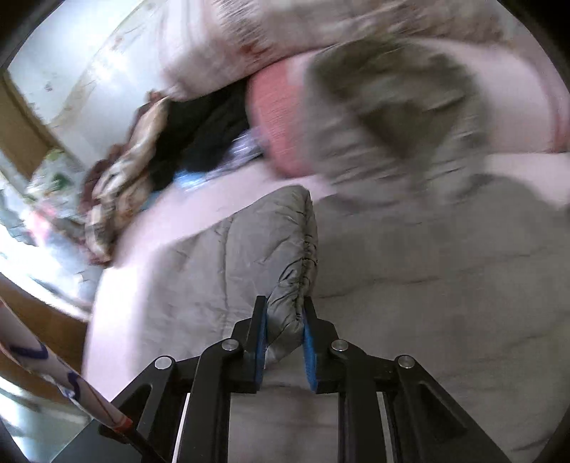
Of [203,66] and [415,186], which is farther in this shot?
[203,66]

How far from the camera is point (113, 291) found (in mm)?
427

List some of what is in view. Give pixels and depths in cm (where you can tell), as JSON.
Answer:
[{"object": "sleeve", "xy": [249, 256]}, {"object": "pink pillow", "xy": [278, 125], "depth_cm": 35.0}, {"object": "grey padded jacket", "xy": [445, 285], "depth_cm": 17.3}]

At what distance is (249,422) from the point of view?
16.6cm

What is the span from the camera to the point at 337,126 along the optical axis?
0.22m

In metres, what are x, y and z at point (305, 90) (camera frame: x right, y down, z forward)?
(0.028, -0.180, 0.209)

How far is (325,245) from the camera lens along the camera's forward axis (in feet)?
0.82

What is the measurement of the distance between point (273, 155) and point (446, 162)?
31.7 cm

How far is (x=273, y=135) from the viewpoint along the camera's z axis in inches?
14.82

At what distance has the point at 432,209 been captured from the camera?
0.705 feet

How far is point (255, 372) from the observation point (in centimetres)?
6.5

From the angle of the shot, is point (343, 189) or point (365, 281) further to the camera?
point (343, 189)

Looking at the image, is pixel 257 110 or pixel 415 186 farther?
pixel 257 110

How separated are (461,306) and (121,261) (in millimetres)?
674

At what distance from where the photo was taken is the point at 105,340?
14.23 inches

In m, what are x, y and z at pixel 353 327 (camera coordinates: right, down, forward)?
(0.068, 0.077, 0.190)

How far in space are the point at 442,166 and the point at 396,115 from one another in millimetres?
91

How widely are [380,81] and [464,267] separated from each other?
0.820 feet
